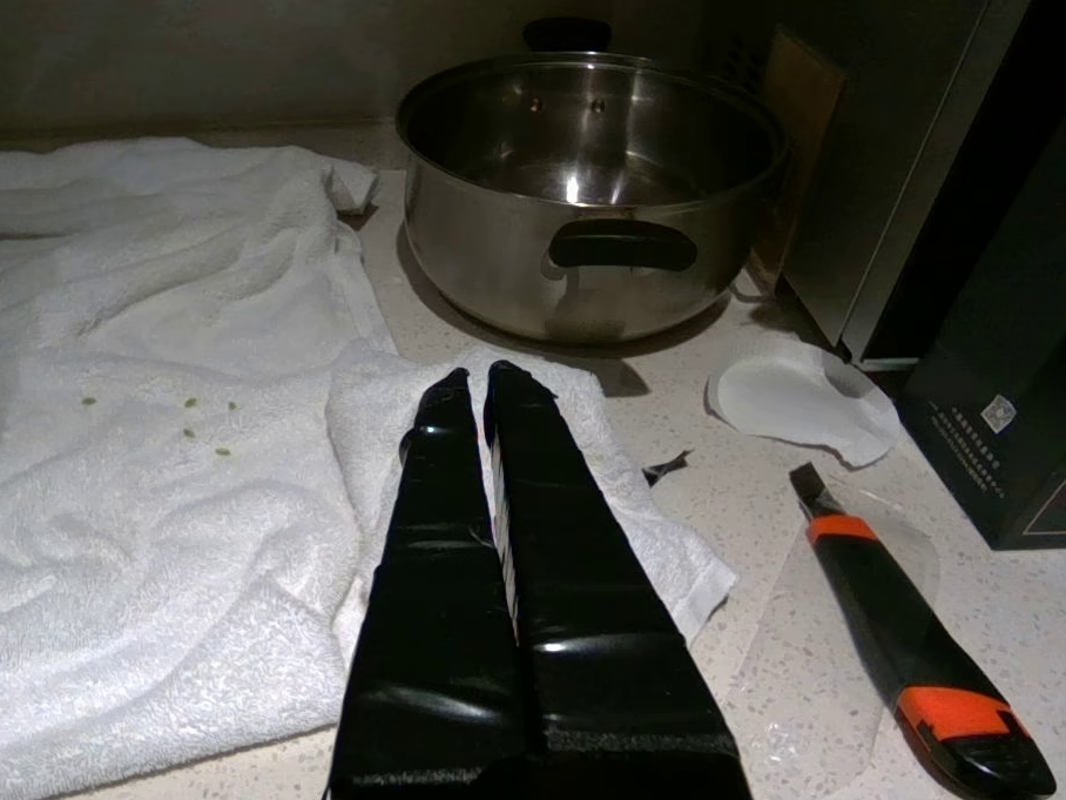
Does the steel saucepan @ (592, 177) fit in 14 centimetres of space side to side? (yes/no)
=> no
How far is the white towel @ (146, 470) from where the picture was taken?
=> 42.0 centimetres
